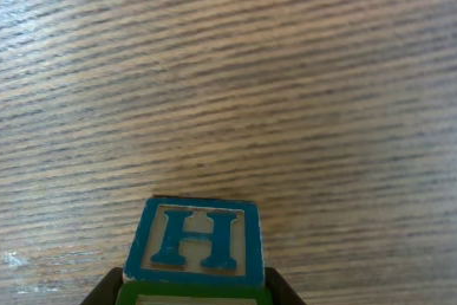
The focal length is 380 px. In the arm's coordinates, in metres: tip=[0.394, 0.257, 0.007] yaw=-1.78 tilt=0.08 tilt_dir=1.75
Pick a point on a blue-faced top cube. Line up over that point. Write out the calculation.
Blue-faced top cube: pixel (198, 242)
Where the gripper would land: (198, 237)
Offset right in the picture ~ 0.001 m
Offset up in the picture ~ 0.016 m
Picture right, in the arm's axes = (cos(yaw), sin(yaw)) = (cos(-1.78), sin(-1.78)) = (-0.208, -0.978)
Picture up, in the arm's axes = (-sin(yaw), cos(yaw)) = (0.978, -0.208)
Move = offset right * picture right + offset up * picture up = 0.001 * (-0.208, -0.978) + 0.016 * (0.978, -0.208) = (0.015, -0.004) m
Target = tip + move = (0.394, 0.257) + (0.015, -0.004) = (0.409, 0.253) m
Distance to move = sqrt(0.015**2 + (-0.004)**2) = 0.016 m
Lined up before moving (within 0.02 m)? 0.016 < 0.02, so yes
